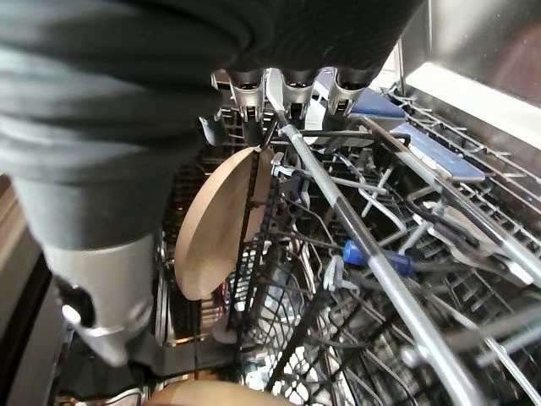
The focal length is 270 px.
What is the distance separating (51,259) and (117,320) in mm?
29

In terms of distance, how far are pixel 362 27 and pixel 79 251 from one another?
0.091 m

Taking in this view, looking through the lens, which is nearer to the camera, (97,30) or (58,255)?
(97,30)

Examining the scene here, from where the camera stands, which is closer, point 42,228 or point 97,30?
point 97,30

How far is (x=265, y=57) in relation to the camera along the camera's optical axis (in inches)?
2.74

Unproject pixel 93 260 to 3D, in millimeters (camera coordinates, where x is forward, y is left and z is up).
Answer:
(73, 45, -12)

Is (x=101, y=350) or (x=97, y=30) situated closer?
(x=97, y=30)

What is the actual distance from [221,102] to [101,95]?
0.091ft

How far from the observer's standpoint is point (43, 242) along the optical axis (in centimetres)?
6.9

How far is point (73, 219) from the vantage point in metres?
0.063

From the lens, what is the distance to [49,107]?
0.047 metres

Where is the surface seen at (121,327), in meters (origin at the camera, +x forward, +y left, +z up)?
(0.090, 0.046, -0.037)

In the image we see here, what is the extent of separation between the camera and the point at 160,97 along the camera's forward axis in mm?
53

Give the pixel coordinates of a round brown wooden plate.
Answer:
(221,227)

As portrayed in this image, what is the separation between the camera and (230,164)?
0.856 ft

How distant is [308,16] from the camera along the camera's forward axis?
0.195 ft

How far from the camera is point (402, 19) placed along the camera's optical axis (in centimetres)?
6.5
